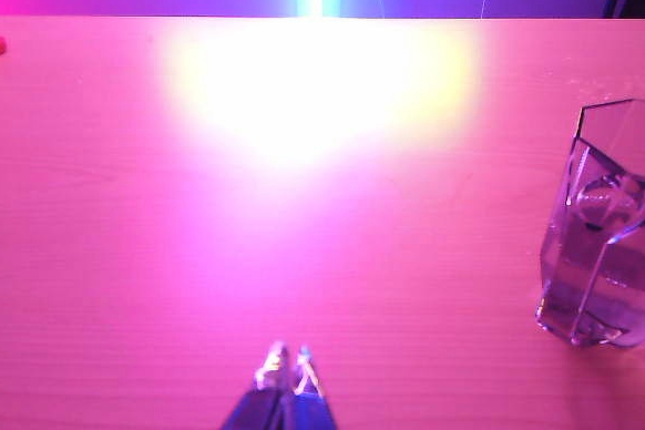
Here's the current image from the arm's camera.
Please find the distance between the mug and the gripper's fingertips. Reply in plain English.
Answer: The distance from the fingertips to the mug is 15.0 cm.
